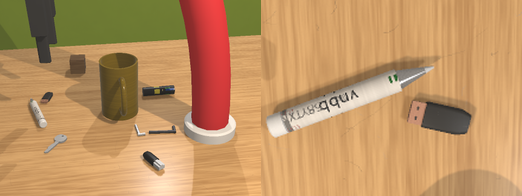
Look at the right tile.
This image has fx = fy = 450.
Find the real distance, not the image one, between the marker near (343,100) and the plug near (439,118). Tell me briefly.
Answer:
~6.1 centimetres
Would you say the marker near (343,100) lies more than 20 centimetres from where the camera is?
Answer:
Yep.
How far does the plug near (439,118) lie from the point of view of this shot? Tell me briefly.
Answer:
Somewhere near 28.1 centimetres.
Say the depth of pixel (486,149). Tell me briefly.
Answer:
Approximately 29.4 centimetres.
Is the gap between the camera and pixel (438,37) smaller than 37 centimetres?
Answer:
Yep.
Find the distance between pixel (439,8) and the camera. Tell me briefly.
Answer:
Maybe 28.0 centimetres.
How far away from the viewer does pixel (518,97) sit? Tell me briefly.
Answer:
That's 29.1 centimetres.
